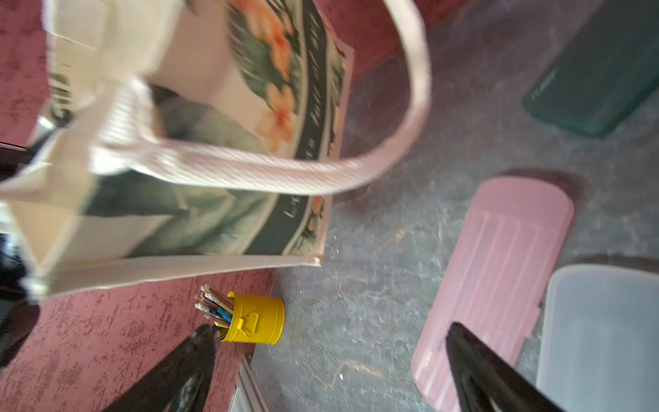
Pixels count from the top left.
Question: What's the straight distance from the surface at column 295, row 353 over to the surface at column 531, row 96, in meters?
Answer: 0.518 m

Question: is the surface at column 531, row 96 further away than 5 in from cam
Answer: yes

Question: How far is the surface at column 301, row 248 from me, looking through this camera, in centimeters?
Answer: 24.7 cm

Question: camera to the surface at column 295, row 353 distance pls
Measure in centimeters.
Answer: 48.0 cm

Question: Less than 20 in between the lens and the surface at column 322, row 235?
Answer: yes

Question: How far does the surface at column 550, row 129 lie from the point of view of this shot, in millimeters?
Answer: 238 mm

